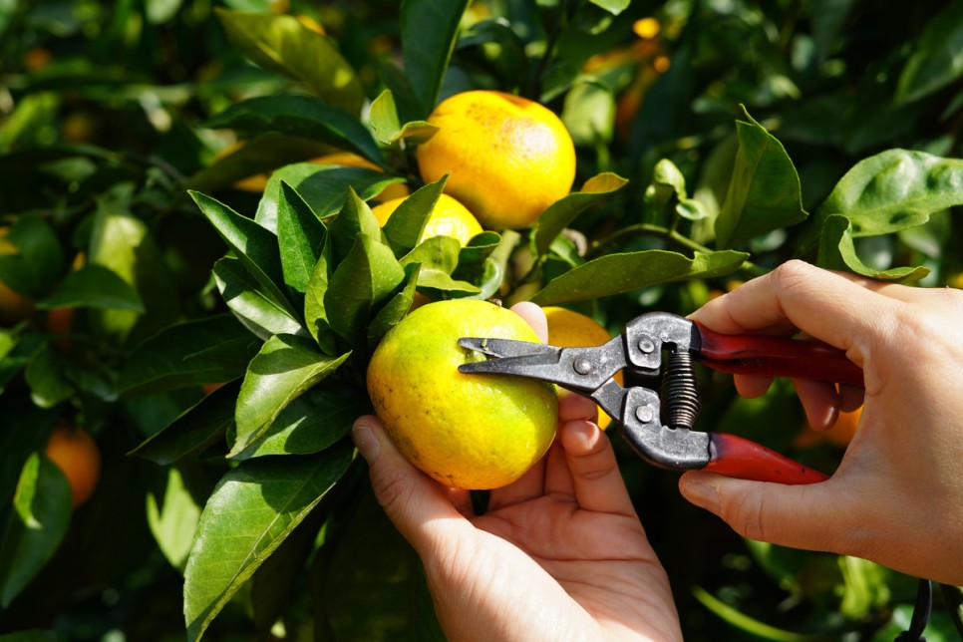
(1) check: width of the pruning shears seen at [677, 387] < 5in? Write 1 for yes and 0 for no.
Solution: 1
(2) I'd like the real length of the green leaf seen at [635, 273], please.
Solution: Approx. 3in
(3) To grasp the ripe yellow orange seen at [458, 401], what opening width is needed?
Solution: Approx. 3in
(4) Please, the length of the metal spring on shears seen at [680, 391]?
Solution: Approx. 1in
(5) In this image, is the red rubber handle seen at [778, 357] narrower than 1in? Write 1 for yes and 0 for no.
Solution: 1
